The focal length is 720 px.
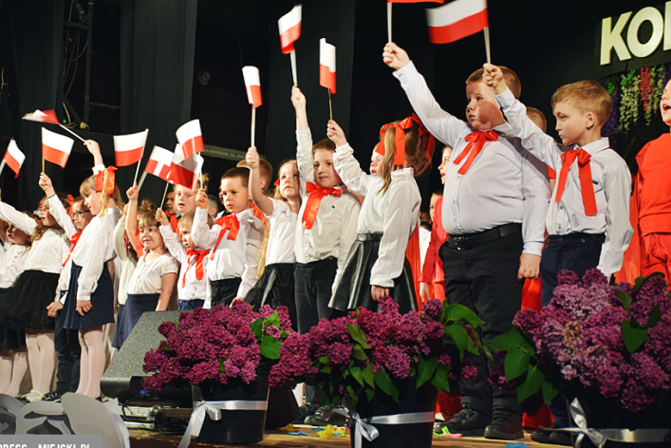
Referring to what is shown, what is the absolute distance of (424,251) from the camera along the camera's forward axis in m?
4.64

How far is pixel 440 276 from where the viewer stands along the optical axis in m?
3.62

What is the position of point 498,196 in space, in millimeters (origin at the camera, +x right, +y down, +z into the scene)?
(616, -102, 2739)

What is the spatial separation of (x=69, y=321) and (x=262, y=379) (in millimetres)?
2993

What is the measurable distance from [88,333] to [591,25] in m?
4.29

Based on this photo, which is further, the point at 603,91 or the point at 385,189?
the point at 385,189

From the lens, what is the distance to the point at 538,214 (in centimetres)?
270

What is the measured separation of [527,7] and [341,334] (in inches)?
184

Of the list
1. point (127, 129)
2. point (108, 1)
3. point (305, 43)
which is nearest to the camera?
point (305, 43)

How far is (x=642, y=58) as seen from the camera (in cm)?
532

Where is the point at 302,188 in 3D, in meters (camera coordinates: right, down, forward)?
(-0.18, -0.20, 4.00)

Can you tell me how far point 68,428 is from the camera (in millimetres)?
1530

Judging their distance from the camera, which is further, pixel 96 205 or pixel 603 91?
pixel 96 205

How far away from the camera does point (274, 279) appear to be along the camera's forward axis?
3.92m

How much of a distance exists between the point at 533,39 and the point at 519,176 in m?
3.31

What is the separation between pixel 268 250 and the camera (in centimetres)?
405

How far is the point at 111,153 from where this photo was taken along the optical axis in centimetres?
782

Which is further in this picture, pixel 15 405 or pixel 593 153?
pixel 593 153

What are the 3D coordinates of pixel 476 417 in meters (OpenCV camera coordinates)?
(0.51, 0.70, 2.63)

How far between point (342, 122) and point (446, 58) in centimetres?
121

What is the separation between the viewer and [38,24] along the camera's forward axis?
7.20m

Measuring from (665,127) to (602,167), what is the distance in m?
2.90

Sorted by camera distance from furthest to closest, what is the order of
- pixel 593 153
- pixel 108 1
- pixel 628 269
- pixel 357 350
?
1. pixel 108 1
2. pixel 628 269
3. pixel 593 153
4. pixel 357 350
